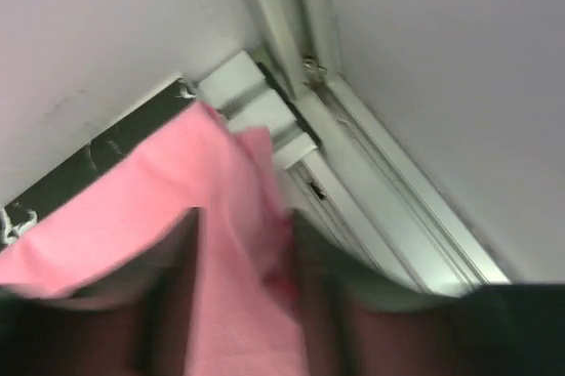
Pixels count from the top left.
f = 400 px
[INFO] jaw tip to the pink cloth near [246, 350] distance (cm): 5
